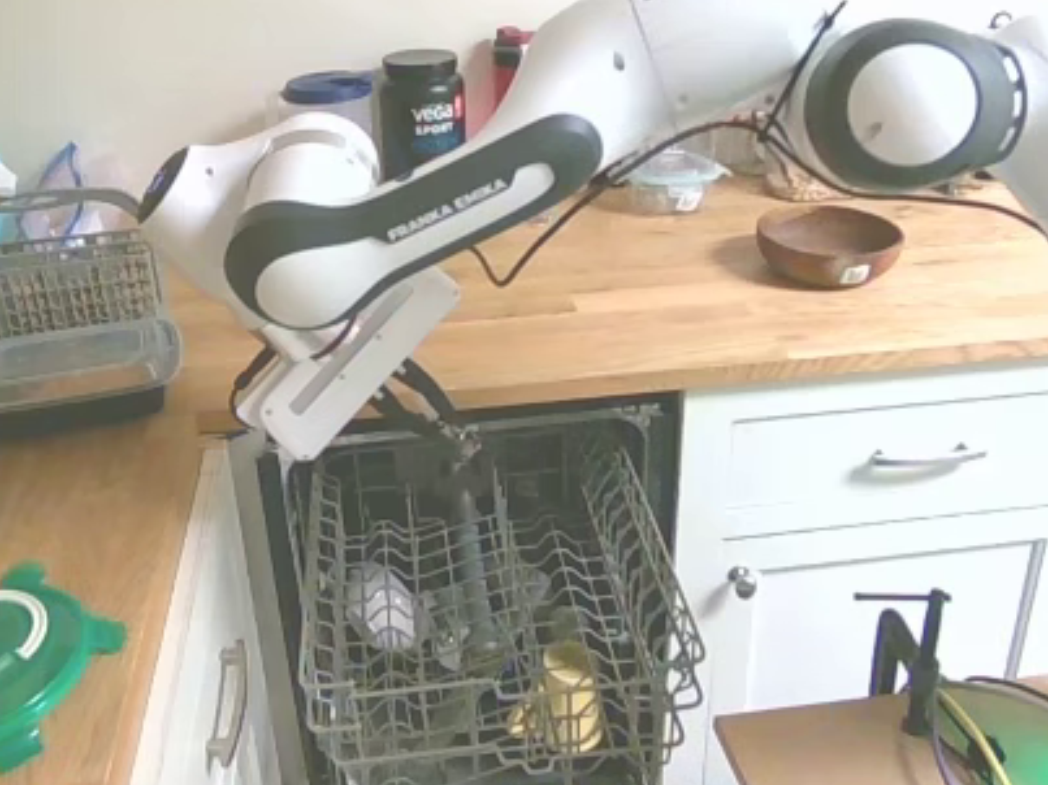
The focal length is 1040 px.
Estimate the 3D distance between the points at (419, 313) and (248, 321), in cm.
14.7
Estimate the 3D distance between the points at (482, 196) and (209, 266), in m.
0.233
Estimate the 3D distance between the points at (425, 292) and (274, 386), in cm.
14.7
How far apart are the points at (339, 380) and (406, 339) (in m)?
0.067
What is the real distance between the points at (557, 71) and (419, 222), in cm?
12.9
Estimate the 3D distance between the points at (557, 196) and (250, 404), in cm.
33.6
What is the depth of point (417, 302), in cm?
87.1
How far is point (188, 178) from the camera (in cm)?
75.1
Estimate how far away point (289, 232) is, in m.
0.664
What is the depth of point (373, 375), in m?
0.874
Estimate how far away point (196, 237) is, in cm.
76.0
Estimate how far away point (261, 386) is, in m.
0.853
